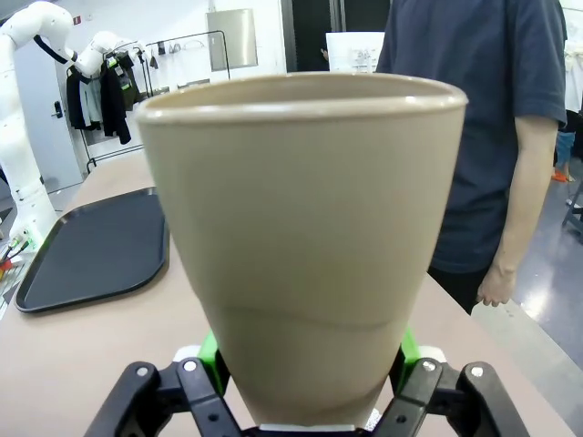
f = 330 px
**The spot at pixel (x=265, y=146) or the spot at pixel (x=67, y=404): which one is farther away from the camera?
1) the spot at pixel (x=67, y=404)
2) the spot at pixel (x=265, y=146)**
1) the spot at pixel (x=67, y=404)

**Which is at a greater distance from the camera, the spot at pixel (x=452, y=53) or the spot at pixel (x=134, y=339)?
1) the spot at pixel (x=452, y=53)
2) the spot at pixel (x=134, y=339)**
1) the spot at pixel (x=452, y=53)

**The spot at pixel (x=265, y=146) to the spot at pixel (x=130, y=133), how far?
1) 248.3 centimetres
2) 449.6 centimetres**
2) 449.6 centimetres

**The spot at pixel (x=130, y=133) — depth?
1) 235.4 centimetres
2) 615.2 centimetres
3) 380.6 centimetres**
3) 380.6 centimetres

**distance camera the spot at pixel (x=515, y=337)
1) 37.9 centimetres
2) 118.0 centimetres
3) 208.4 centimetres
4) 66.9 centimetres**
2) 118.0 centimetres

**Depth reading at the spot at pixel (x=109, y=230)?
1) 52.6 centimetres
2) 108.7 centimetres
3) 465.6 centimetres
4) 225.0 centimetres**
1) 52.6 centimetres

